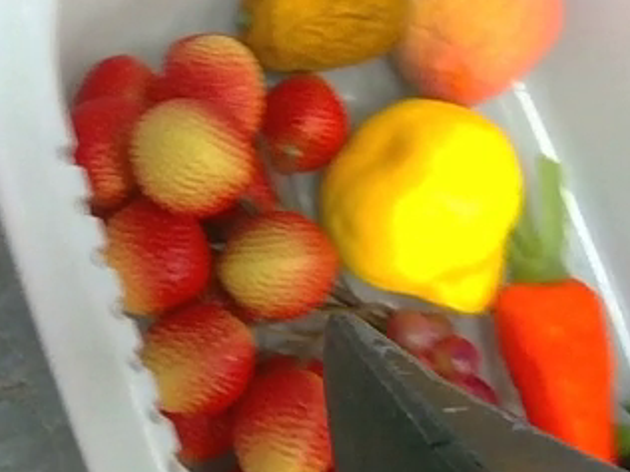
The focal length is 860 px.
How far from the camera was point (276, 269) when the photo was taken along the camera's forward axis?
0.909 ft

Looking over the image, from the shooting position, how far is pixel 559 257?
36.9 centimetres

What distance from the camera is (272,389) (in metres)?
0.279

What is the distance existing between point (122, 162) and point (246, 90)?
1.85 inches

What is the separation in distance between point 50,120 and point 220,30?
185mm

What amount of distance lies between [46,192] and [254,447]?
131mm

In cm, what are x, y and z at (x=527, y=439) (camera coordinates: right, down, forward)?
(2.2, 2.2, 9.8)

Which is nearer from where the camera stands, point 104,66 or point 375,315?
point 104,66

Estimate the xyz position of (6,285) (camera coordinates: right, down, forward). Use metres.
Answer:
(-0.115, 0.019, 0.308)

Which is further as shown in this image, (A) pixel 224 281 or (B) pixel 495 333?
(B) pixel 495 333

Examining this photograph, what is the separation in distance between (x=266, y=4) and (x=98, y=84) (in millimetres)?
70

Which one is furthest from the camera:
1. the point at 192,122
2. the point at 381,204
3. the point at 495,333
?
the point at 495,333

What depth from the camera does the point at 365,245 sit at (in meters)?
0.318

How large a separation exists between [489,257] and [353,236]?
0.054m

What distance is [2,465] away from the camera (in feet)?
0.983

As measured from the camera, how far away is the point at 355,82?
0.375 meters

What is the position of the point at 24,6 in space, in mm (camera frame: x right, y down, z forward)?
(-62, -49, 177)

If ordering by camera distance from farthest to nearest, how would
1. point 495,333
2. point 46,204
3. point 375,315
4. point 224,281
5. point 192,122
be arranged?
point 495,333 > point 375,315 > point 224,281 > point 192,122 > point 46,204

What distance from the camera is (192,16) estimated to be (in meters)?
0.334

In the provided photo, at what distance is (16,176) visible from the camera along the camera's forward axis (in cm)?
17.2

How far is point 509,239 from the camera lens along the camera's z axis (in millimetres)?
368
